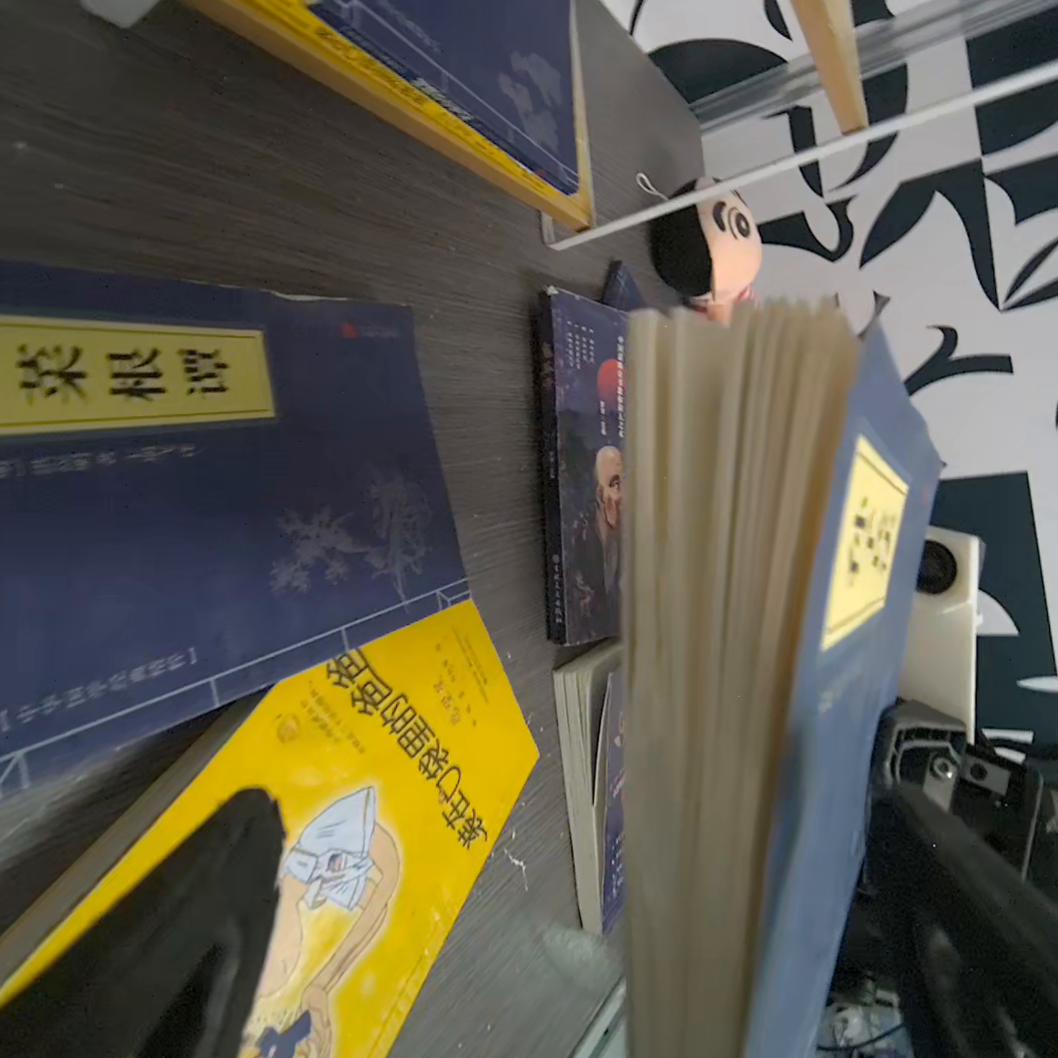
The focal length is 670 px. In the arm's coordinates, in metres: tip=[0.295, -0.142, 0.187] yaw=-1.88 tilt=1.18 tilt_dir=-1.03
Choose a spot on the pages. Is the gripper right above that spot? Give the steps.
Pages: at (728, 650)
Where the gripper would land: (565, 833)
Offset right in the picture ≈ 0.000 m
Offset up in the picture ≈ 0.023 m
Picture right, in the arm's axes = (cos(yaw), sin(yaw)) = (cos(-1.88), sin(-1.88)) = (-0.304, -0.953)
Picture up, in the arm's axes = (-sin(yaw), cos(yaw)) = (0.953, -0.304)
Move = offset right * picture right + offset up * picture up = 0.000 * (-0.304, -0.953) + 0.023 * (0.953, -0.304) = (0.022, -0.007) m
Target = tip + move = (0.295, -0.142) + (0.022, -0.007) = (0.317, -0.149) m
Distance to move = sqrt(0.022^2 + (-0.007)^2) = 0.023 m
Lined up (within 0.02 m)? 0.023 >= 0.02, so no
